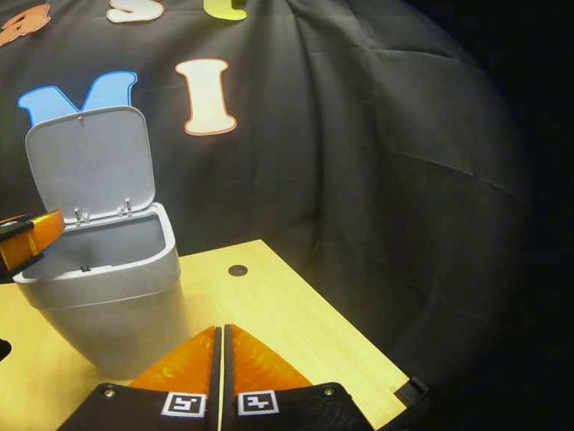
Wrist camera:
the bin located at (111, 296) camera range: 171 millimeters.
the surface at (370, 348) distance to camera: 392 millimeters.
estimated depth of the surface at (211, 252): 688 millimeters.
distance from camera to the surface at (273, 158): 780 millimeters.
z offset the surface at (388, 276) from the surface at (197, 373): 672 millimeters.
